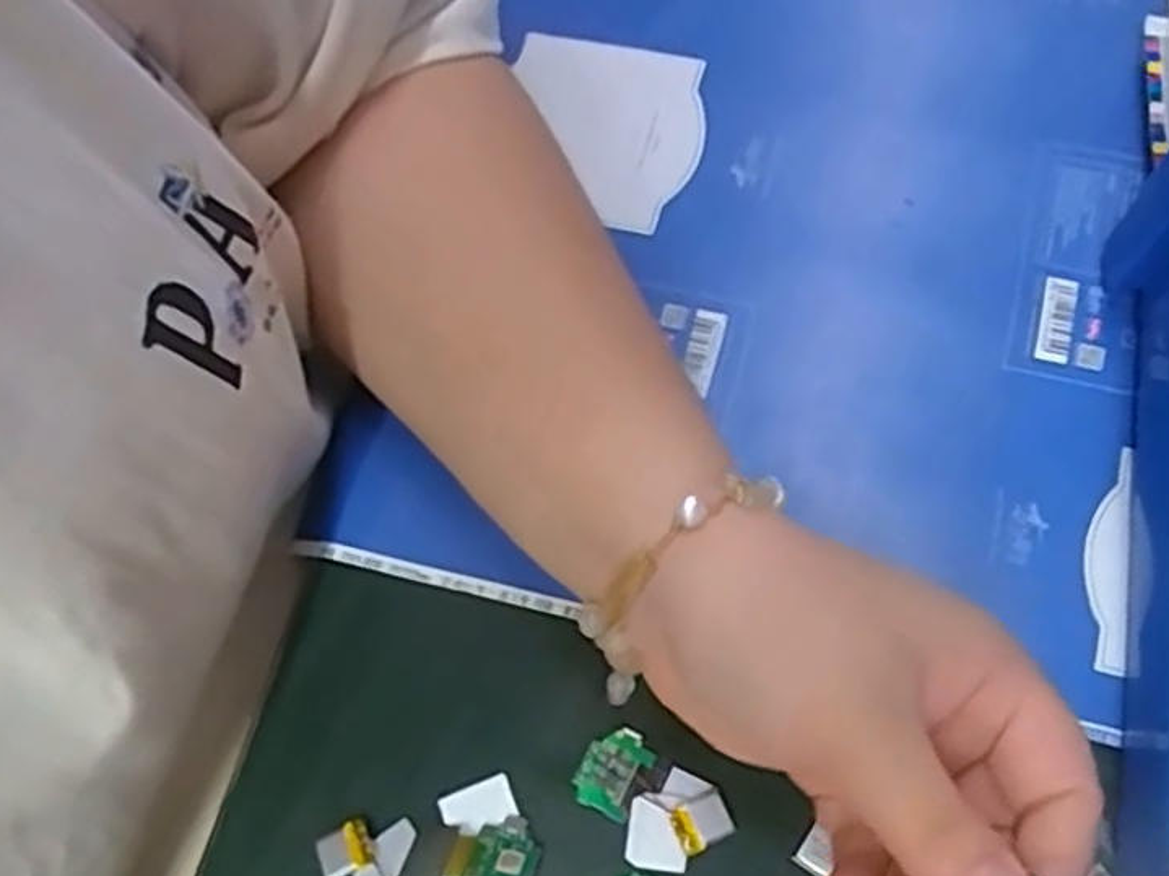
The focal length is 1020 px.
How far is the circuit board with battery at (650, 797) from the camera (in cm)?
30.6
